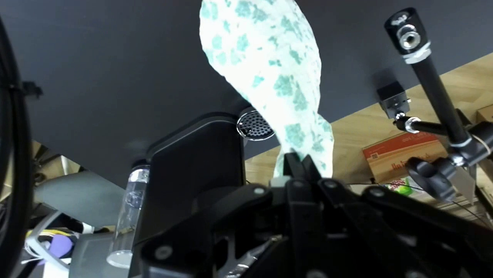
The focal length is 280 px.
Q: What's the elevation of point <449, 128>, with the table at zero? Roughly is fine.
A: Its height is 231 mm.
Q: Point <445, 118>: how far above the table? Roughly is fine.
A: It's 227 mm up.
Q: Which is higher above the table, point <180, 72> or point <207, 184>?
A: Point <207, 184> is higher.
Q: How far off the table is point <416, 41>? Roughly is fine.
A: Its height is 203 mm.
